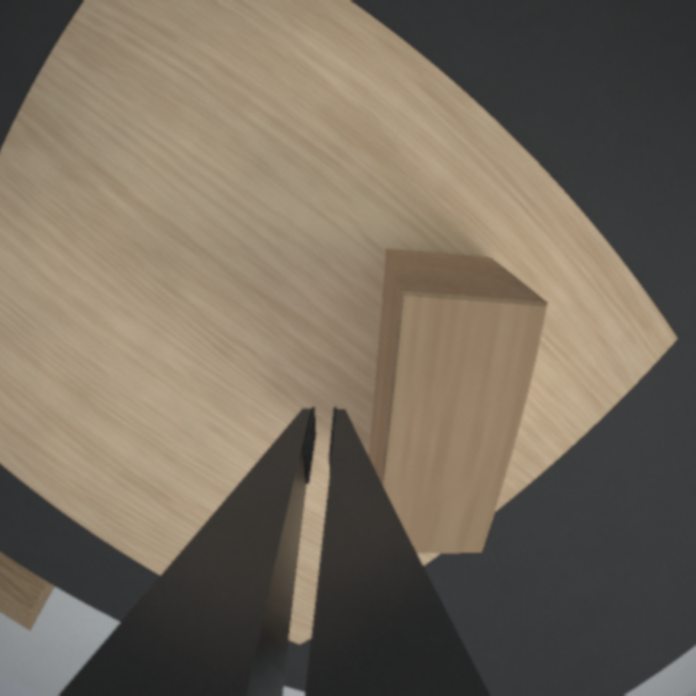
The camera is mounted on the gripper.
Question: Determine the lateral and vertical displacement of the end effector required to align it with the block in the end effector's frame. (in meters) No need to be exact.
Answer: 0.04 to the right, 0.01 up

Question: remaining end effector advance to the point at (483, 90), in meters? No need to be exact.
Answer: 0.06

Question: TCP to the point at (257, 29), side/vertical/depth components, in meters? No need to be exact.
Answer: 0.03 to the left, 0.12 up, 0.06 forward

